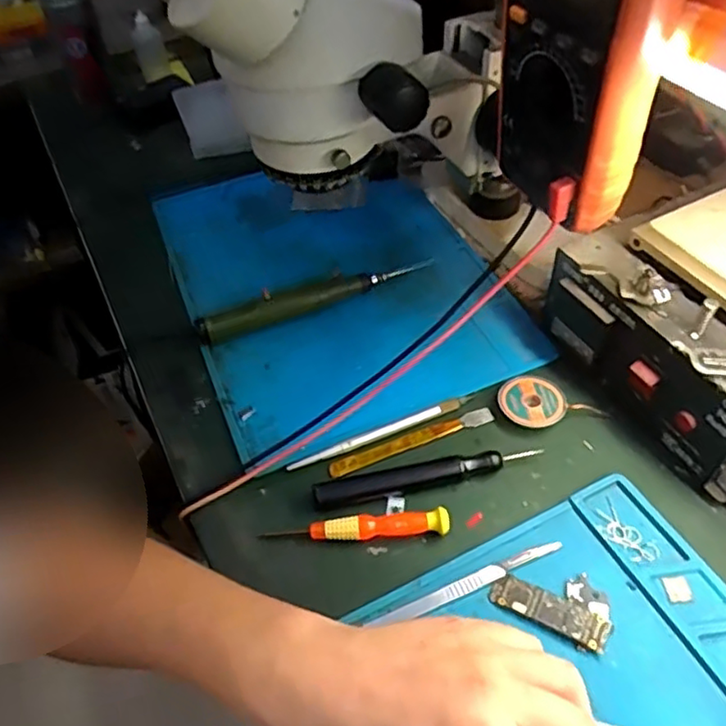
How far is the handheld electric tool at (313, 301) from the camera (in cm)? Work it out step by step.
Edges: (199, 337), (430, 259)
True span across the line of sight ≈ 20.2 cm
Span in the image = √((430 - 199)² + (337 - 259)²) = 244 px
Focal length ≈ 630 px
Distance = focal length × true span / span in the image = 630 × 20.2 / 244 = 52.2 cm
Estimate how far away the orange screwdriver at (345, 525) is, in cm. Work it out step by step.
Edges: (260, 536), (450, 520)
True span across the line of sight ≈ 11.8 cm
Span in the image = √((450 - 260)² + (536 - 520)²) = 191 px
Distance = focal length × true span / span in the image = 630 × 11.8 / 191 = 38.9 cm
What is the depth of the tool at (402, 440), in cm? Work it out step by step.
Edges: (328, 472), (490, 412)
True span across the line of sight ≈ 12.0 cm
Span in the image = √((490 - 328)² + (472 - 412)²) = 173 px
Distance = focal length × true span / span in the image = 630 × 12.0 / 173 = 43.7 cm
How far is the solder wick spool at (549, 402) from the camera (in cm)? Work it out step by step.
Edges: (521, 375), (607, 418)
True span across the line of sight ≈ 6.8 cm
Span in the image = √((607 - 521)² + (418 - 375)²) = 96 px
Distance = focal length × true span / span in the image = 630 × 6.8 / 96 = 44.6 cm
